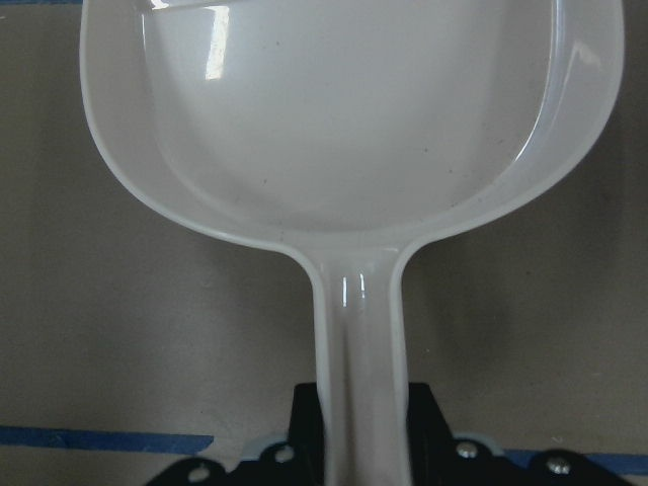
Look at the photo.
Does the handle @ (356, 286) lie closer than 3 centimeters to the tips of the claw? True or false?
false
